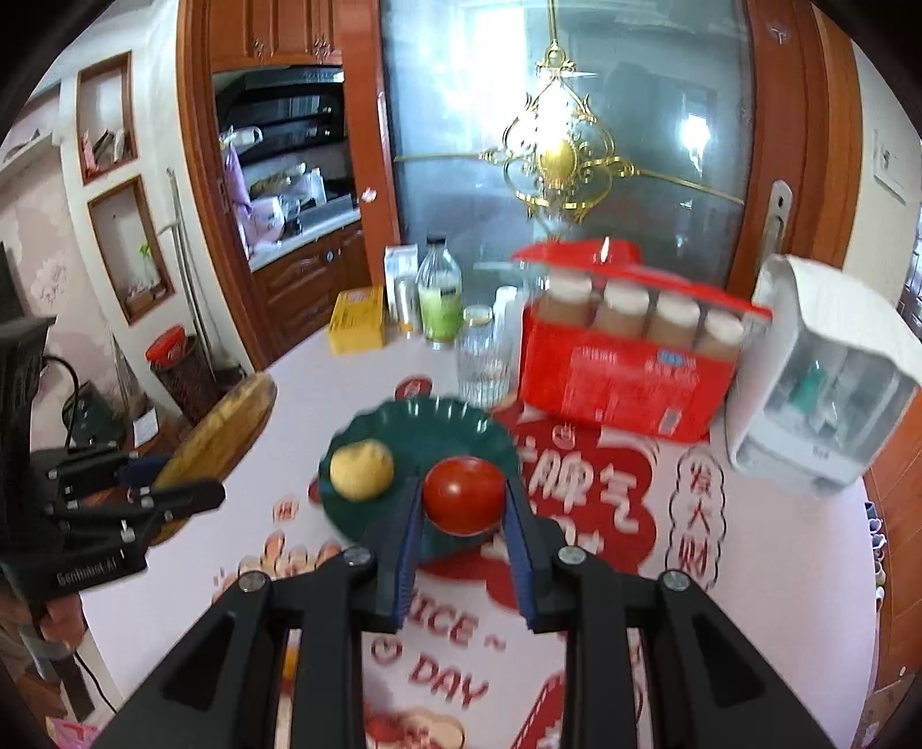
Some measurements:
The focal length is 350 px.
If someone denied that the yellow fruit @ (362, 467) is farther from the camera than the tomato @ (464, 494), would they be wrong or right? wrong
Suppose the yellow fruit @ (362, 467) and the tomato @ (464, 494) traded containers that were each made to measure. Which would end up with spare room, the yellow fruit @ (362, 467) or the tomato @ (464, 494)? the tomato
